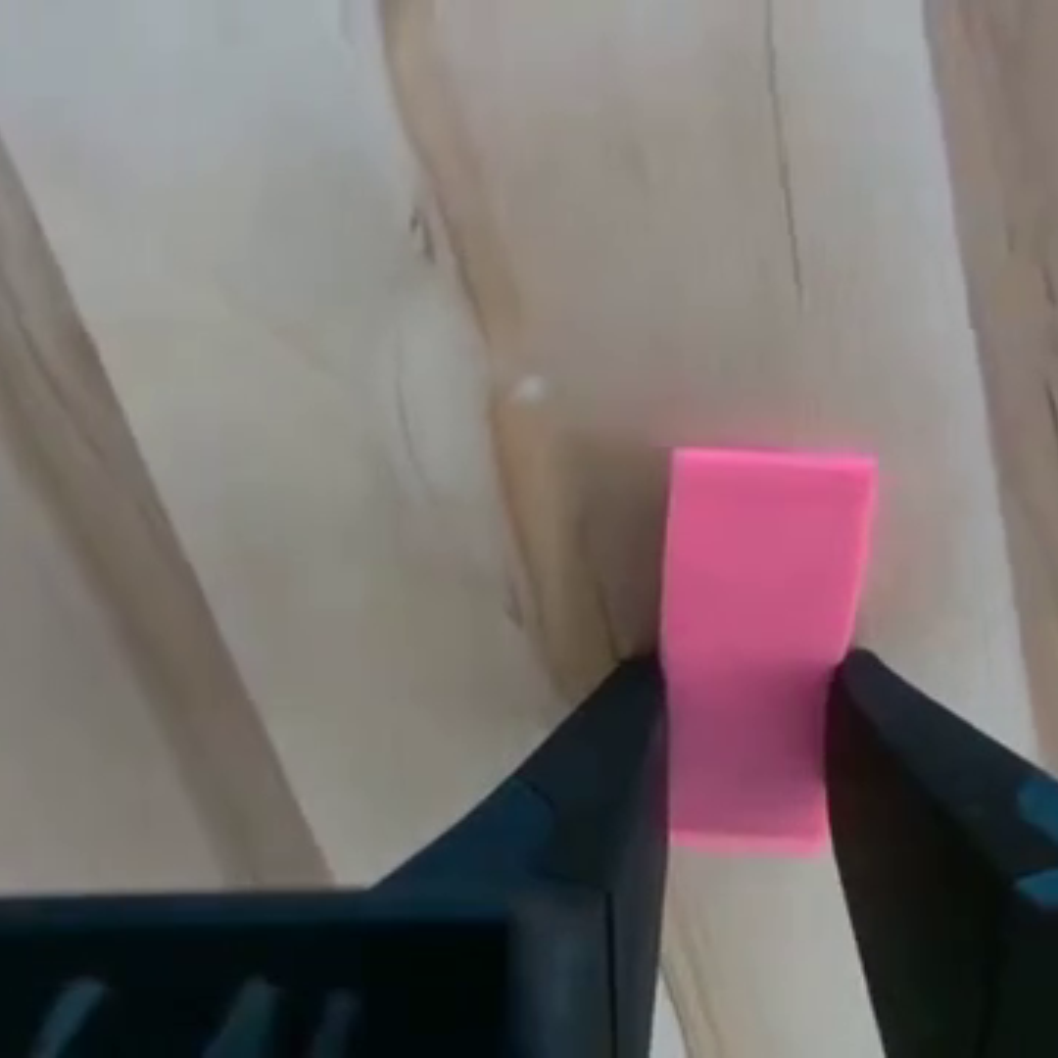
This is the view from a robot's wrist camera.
For the pink eraser, the width is 18 mm.
The distance between the lens and the pink eraser is 94 mm.
